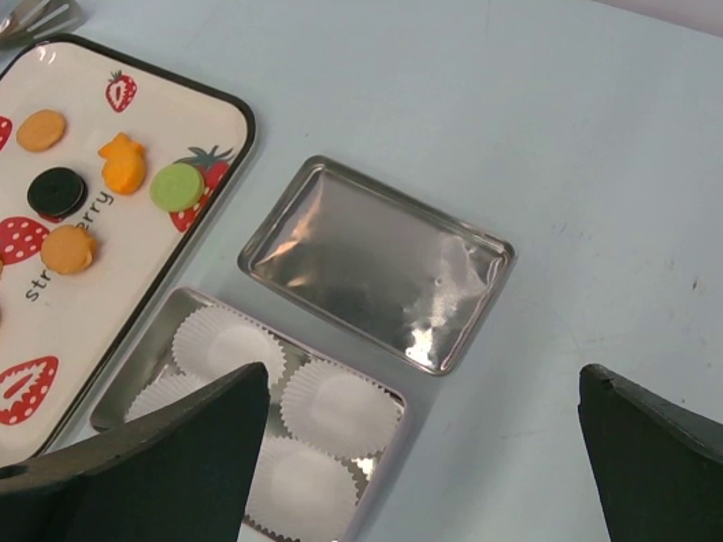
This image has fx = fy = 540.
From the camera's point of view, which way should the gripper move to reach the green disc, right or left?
Left
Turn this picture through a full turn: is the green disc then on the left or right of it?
Left
